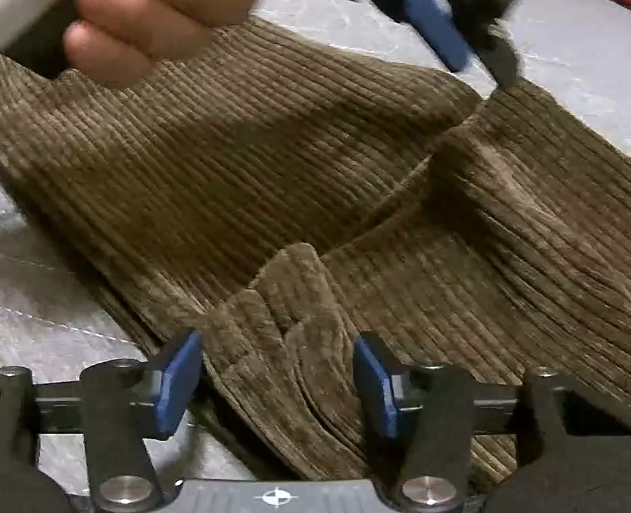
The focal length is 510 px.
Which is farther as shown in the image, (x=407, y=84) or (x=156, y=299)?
(x=407, y=84)

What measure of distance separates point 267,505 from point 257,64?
1.058ft

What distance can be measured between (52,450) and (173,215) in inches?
5.08

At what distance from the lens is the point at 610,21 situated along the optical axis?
61.7cm

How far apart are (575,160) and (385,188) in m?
0.110

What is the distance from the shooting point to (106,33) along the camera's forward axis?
0.449ft

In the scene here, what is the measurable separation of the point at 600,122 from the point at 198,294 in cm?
38.5

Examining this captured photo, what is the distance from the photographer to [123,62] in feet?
0.475

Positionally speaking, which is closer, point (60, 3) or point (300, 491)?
point (300, 491)

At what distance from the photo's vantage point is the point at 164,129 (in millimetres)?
290

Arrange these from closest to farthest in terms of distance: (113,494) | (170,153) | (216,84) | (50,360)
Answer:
1. (113,494)
2. (50,360)
3. (170,153)
4. (216,84)

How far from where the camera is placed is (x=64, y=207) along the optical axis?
23.9 cm

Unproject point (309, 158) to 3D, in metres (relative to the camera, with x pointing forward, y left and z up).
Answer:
(0.287, 0.003, 0.055)

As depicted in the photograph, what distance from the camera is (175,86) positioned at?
1.044 feet

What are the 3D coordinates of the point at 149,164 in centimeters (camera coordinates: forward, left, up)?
(27.1, 9.2, 5.0)

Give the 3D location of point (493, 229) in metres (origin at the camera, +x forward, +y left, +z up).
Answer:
(0.226, -0.082, 0.012)

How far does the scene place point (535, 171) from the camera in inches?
10.04

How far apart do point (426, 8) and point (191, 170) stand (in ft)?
0.496

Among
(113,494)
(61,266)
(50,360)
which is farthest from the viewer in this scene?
(61,266)

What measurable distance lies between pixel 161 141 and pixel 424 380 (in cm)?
23.4

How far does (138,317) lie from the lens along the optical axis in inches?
8.45

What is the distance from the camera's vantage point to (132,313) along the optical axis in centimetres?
21.6

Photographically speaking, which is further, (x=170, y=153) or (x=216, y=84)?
(x=216, y=84)
